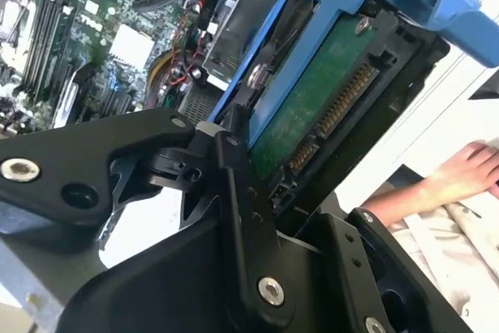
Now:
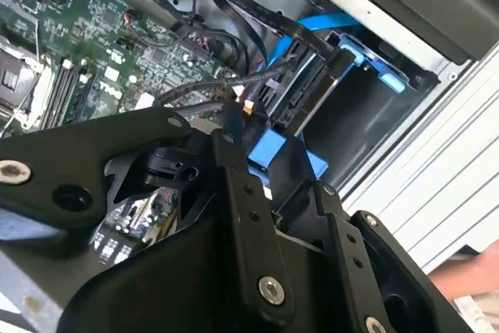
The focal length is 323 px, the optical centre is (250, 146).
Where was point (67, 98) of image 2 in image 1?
[52, 31]
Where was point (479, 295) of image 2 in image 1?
[425, 213]
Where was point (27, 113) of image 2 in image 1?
[14, 47]
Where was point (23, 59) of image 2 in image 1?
out of view
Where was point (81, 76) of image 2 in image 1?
[64, 8]
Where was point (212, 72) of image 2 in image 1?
[181, 4]
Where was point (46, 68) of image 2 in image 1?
[30, 2]
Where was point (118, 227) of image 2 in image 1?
hidden
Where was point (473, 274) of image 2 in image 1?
[420, 195]
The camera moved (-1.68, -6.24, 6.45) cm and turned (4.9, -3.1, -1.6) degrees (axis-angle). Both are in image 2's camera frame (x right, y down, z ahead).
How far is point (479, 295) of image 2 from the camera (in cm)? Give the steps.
Same point in image 1: (425, 213)
Lens distortion: small
Corrected for the turn = (425, 213) rotated by (-4.9, 3.1, 1.6) degrees = (450, 251)
Disparity in y = 251 - 295 = -44 px
Pixels from centre = 251 - 146 = 105 px
Depth = (focal length · move down - pixels from centre · move ahead) / disparity = (323 · (-6.24) - 105 · 6.45) / (-44) = (-2015.52 - 677.25) / (-44) = -2692.77 / (-44) = 61.2 cm
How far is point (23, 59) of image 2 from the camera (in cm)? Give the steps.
Same point in image 1: out of view, so can't triangulate
Depth by eye ≈ 34.4 cm
